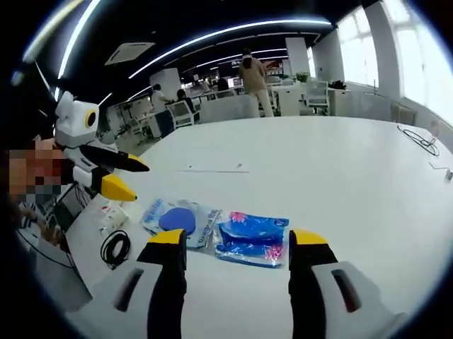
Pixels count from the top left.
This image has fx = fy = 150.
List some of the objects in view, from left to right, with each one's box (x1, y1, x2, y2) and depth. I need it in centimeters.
1. white office chair: [129, 119, 142, 136]; 420.2 cm
2. clear blue plastic packet: [141, 198, 221, 249]; 31.7 cm
3. white office chair: [167, 101, 198, 129]; 274.5 cm
4. clear blue plastic packet: [214, 212, 289, 268]; 25.3 cm
5. white office chair: [214, 89, 236, 99]; 251.7 cm
6. green potted plant: [296, 72, 309, 83]; 269.8 cm
7. white office chair: [305, 81, 330, 115]; 246.8 cm

